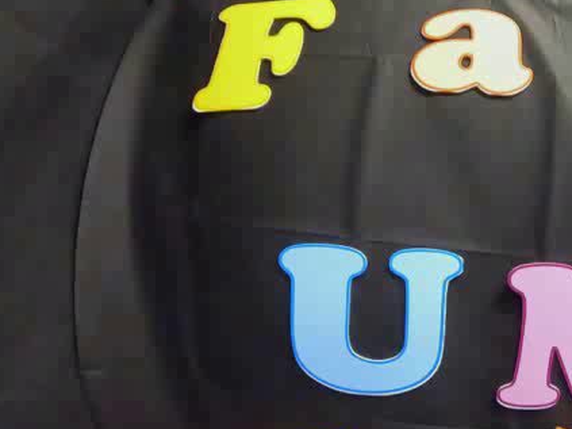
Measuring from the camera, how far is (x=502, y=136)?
63.8cm

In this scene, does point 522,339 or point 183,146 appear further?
point 183,146

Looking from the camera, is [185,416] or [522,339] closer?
[522,339]

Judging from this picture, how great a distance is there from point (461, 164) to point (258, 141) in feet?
1.256

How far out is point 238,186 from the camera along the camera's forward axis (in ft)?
2.739

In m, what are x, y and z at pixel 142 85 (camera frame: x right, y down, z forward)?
(-0.363, -0.338, 0.958)

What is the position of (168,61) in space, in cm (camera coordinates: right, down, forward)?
(-31.1, -40.6, 96.6)

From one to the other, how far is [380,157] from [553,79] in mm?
343

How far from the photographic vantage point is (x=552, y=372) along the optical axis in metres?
0.563

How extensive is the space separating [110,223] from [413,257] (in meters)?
0.632

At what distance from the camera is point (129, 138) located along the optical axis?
932 mm

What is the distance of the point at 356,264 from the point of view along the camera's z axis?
72.5 cm

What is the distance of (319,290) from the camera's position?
0.746m

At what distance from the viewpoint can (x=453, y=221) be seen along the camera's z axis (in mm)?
665

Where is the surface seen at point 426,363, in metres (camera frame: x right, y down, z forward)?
(0.225, 0.286, 0.659)

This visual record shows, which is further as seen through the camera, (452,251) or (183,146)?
(183,146)

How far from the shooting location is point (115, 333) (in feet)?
2.728

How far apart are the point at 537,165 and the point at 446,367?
0.418 meters

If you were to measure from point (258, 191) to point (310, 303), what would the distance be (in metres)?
0.252

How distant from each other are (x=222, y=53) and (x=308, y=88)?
247 mm

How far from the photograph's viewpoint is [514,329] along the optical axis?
606 mm
